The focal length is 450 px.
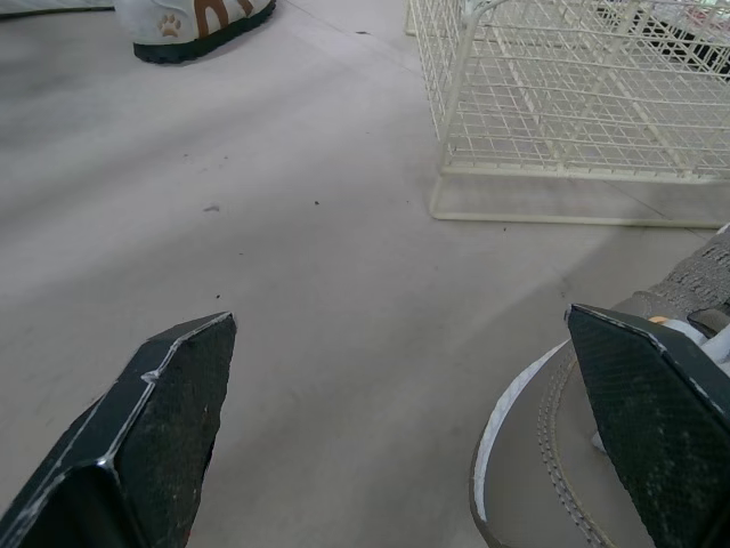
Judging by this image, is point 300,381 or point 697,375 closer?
point 697,375

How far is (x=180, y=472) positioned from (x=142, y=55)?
35.0 centimetres

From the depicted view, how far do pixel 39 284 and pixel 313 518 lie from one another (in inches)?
6.17

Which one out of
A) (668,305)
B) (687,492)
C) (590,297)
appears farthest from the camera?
(590,297)

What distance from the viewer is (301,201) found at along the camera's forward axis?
0.788ft

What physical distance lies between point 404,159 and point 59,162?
196 millimetres

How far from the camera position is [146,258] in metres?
0.210

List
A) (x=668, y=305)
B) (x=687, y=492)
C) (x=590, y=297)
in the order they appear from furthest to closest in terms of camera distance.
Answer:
(x=590, y=297) > (x=668, y=305) > (x=687, y=492)

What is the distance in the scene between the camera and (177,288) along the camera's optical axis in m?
0.200

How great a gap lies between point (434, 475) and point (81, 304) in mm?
161

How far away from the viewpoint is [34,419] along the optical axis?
6.29 inches

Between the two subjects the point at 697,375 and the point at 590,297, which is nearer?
the point at 697,375

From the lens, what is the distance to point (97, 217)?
0.735ft

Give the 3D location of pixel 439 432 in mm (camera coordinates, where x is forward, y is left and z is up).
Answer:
(164, -28, -57)

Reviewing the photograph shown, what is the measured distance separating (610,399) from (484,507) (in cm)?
6.3

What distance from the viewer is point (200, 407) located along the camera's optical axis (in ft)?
0.264

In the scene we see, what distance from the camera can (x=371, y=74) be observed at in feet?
1.089

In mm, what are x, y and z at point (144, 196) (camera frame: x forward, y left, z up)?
(236, 117, 42)

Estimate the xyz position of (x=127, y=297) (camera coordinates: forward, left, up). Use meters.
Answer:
(0.196, 0.104, -0.009)

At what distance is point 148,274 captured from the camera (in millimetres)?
204

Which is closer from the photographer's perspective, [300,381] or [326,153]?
[300,381]

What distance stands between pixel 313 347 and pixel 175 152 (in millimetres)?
155

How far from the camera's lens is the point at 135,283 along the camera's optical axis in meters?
0.200
